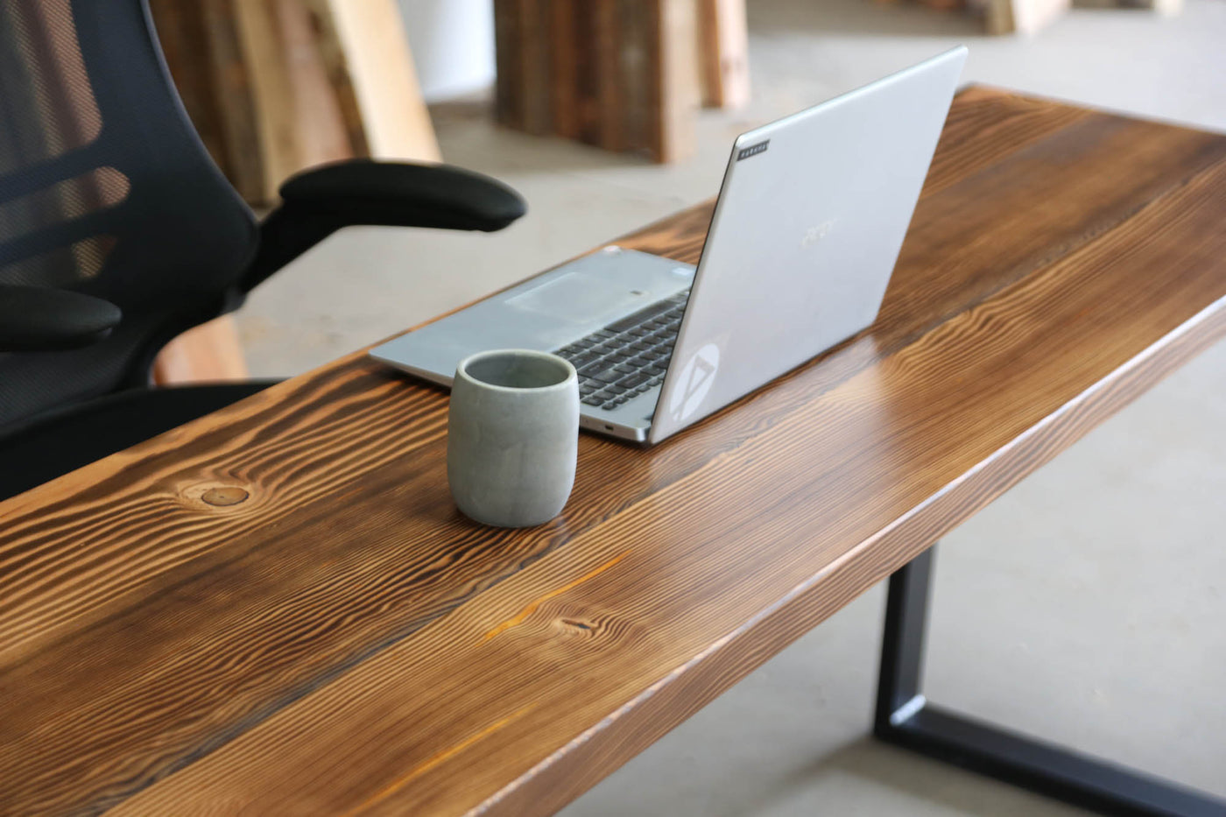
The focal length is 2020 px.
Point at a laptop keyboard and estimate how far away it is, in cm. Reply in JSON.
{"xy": [627, 354], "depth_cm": 141.2}
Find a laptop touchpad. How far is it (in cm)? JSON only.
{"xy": [581, 299], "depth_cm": 150.4}
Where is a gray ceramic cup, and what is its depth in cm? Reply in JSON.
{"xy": [512, 437], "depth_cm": 119.9}
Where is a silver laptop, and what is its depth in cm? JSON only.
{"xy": [743, 278], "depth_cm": 127.6}
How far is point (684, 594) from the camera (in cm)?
117.5
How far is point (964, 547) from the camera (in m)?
2.242
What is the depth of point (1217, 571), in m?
2.190
